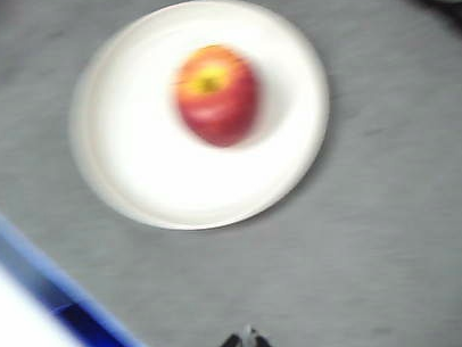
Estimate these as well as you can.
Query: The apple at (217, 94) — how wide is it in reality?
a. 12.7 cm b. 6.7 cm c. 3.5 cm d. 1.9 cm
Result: b. 6.7 cm
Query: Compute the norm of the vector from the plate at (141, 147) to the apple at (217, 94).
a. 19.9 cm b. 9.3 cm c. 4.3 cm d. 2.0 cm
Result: b. 9.3 cm
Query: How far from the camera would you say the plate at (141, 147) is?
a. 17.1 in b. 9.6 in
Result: a. 17.1 in
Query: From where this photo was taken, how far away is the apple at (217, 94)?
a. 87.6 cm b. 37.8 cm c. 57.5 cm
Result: b. 37.8 cm
